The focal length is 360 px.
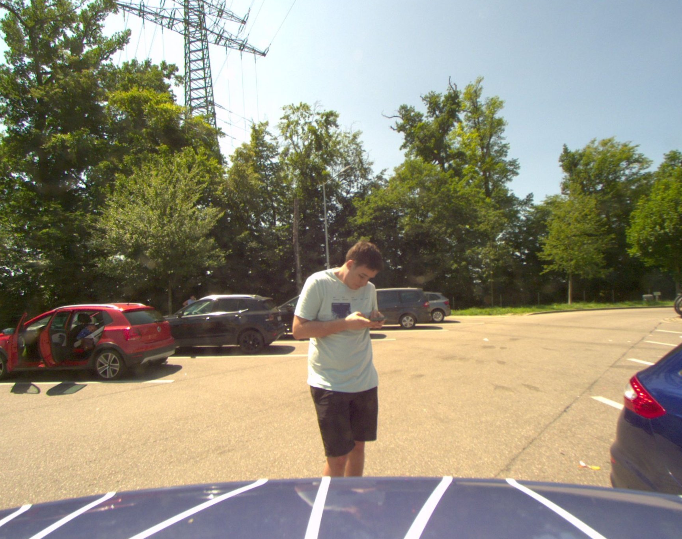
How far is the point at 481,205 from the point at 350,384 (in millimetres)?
31394

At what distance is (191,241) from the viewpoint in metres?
17.7

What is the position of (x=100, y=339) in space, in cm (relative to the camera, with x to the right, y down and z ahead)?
(-459, 134, 656)

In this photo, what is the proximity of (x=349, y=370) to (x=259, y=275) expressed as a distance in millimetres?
21827

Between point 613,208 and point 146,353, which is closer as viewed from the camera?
point 146,353

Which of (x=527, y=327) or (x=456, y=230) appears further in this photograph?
(x=456, y=230)

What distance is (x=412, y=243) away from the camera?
91.3 ft

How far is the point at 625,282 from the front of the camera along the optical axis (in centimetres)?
3699

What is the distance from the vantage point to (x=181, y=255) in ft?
50.1

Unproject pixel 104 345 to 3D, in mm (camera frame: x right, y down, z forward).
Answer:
(-4507, 1436, 6535)

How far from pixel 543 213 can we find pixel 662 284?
602 inches

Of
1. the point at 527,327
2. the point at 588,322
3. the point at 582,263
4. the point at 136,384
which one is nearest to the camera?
the point at 136,384

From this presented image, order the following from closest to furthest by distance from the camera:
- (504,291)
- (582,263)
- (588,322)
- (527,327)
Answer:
(527,327)
(588,322)
(582,263)
(504,291)

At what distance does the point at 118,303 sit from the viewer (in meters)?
19.6

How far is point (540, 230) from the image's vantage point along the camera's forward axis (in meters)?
37.0

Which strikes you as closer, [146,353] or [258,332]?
[146,353]

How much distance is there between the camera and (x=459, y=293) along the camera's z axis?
110 feet

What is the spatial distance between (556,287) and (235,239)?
107 ft

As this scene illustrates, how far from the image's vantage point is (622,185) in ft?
132

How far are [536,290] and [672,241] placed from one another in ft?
37.1

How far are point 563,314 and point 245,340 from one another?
19.5 metres

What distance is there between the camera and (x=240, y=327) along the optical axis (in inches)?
364

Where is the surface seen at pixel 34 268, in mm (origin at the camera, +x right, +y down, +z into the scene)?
(-15867, -24, 17957)
